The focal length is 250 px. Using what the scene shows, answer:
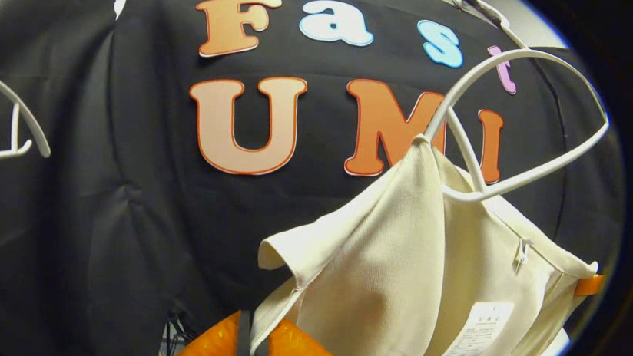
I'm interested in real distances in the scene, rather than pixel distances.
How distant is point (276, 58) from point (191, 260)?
766 mm

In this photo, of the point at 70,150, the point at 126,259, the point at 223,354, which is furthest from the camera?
the point at 126,259

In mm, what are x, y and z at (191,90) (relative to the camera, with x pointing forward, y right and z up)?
(587, -331, 293)

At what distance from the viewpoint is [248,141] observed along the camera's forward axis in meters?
0.639

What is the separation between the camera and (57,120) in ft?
1.027

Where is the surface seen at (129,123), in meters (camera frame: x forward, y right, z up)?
(0.534, -0.513, 0.197)

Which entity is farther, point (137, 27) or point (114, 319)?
point (137, 27)

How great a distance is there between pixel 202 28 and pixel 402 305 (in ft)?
2.861

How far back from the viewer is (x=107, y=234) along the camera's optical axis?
17.79 inches

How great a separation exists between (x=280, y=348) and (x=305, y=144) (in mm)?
604

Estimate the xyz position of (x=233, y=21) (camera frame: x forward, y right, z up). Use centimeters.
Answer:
(59.0, -20.8, 56.8)

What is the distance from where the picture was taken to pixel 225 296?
74.1 cm

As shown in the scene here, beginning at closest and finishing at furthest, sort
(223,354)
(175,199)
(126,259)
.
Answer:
1. (223,354)
2. (126,259)
3. (175,199)

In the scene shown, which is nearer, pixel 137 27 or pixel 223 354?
pixel 223 354

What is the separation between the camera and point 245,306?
760 millimetres

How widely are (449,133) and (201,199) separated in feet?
2.601

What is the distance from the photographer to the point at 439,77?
679 millimetres

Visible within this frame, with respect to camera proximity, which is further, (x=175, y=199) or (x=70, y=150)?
(x=175, y=199)

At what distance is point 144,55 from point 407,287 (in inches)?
34.99

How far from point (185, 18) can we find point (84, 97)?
44.3 centimetres

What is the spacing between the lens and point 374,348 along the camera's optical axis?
0.150m

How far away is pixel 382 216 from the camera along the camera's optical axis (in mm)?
177

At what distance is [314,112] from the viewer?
0.649 metres
